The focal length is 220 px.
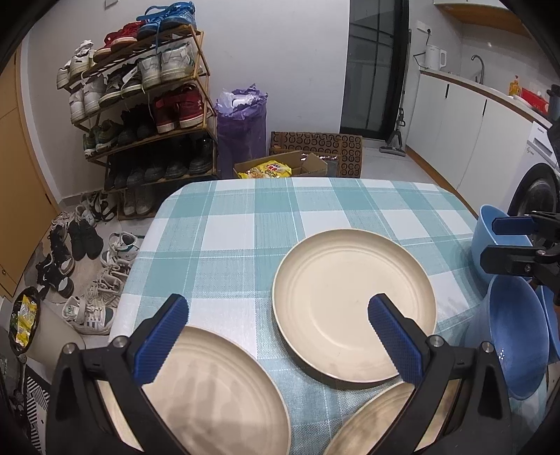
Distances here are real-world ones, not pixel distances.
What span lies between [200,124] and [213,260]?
0.685 metres

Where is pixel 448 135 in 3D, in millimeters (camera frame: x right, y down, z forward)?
(1271, -721, 1097)

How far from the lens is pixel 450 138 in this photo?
1.090 m

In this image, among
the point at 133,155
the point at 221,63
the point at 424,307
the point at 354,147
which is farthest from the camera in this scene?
the point at 354,147

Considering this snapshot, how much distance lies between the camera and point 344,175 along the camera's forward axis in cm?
109.2

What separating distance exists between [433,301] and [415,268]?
0.174 ft

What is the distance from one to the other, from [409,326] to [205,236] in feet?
0.942

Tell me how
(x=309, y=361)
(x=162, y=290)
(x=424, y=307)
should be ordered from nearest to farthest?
(x=309, y=361) → (x=424, y=307) → (x=162, y=290)

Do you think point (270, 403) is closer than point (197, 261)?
Yes

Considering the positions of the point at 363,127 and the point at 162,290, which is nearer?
the point at 162,290

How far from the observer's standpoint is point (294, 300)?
0.746 feet

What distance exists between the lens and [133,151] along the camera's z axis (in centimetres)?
85.4

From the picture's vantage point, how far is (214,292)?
24.0cm

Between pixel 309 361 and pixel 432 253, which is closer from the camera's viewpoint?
pixel 309 361

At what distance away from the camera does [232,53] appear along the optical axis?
0.698m

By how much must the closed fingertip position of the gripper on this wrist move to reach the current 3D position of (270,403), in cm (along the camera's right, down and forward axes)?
(-0.7, 11.4, 1.3)

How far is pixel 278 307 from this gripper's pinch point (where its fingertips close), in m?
0.089

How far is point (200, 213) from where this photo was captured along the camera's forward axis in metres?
0.343

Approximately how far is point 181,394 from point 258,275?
0.168 metres

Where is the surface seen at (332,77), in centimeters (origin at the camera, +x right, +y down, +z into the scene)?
(26.3, -74.9, 81.4)

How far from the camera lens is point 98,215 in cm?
94.1

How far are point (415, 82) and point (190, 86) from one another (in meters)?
1.811

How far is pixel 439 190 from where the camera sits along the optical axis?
1.393 ft

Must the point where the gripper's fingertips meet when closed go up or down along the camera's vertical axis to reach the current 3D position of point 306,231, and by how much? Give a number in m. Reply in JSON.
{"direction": "up", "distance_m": 0.037}

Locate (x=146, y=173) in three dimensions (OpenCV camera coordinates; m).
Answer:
(-0.602, -0.268, 0.824)

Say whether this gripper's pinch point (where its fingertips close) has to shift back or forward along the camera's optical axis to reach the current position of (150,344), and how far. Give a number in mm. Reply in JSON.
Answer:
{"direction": "back", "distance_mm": 65}

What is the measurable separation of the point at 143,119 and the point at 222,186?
0.682 metres
